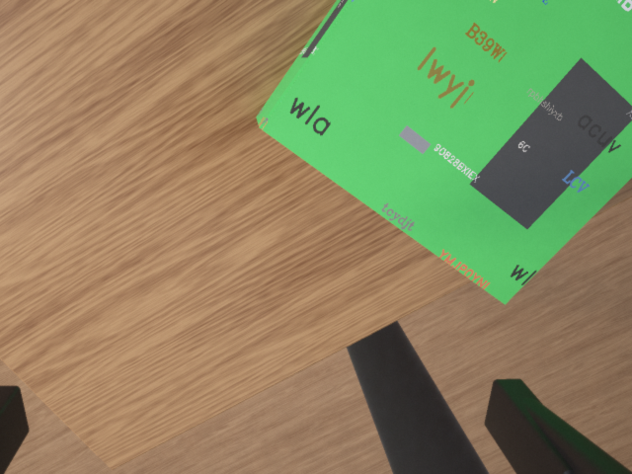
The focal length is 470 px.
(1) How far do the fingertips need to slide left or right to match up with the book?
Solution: Right: 8 centimetres
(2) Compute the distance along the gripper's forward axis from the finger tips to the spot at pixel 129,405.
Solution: ~12 centimetres
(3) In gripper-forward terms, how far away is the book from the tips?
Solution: ~8 centimetres
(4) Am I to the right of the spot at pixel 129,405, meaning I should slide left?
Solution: Yes
